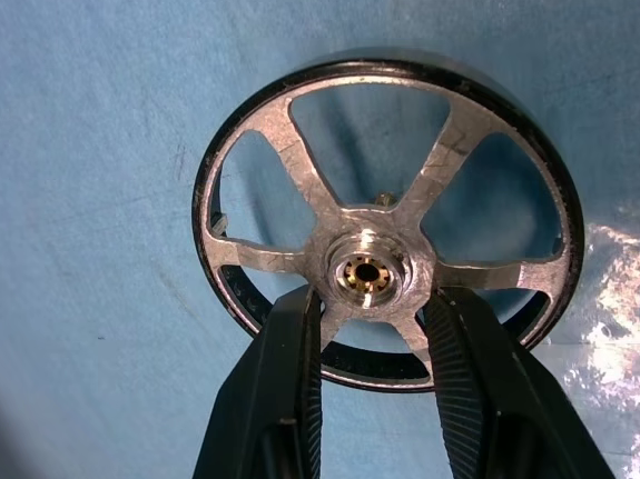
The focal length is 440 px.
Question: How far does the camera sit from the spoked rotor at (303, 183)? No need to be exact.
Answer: roughly 89 millimetres

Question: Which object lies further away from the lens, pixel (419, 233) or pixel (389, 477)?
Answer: pixel (389, 477)

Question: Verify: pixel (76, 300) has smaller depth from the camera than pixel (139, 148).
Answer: no

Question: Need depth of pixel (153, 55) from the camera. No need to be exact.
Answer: roughly 125 millimetres

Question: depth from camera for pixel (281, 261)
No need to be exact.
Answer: roughly 99 millimetres

